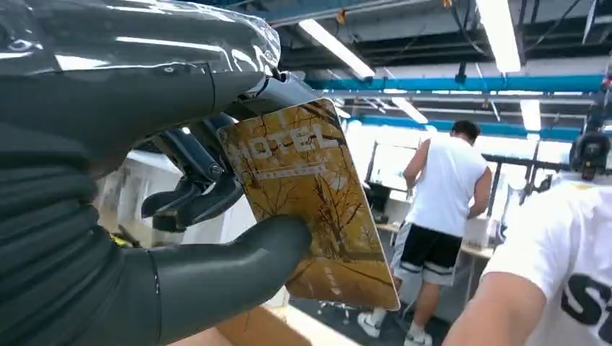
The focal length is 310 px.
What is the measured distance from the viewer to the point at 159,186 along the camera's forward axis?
1.015 metres

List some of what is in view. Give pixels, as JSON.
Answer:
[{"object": "card", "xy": [310, 202]}]
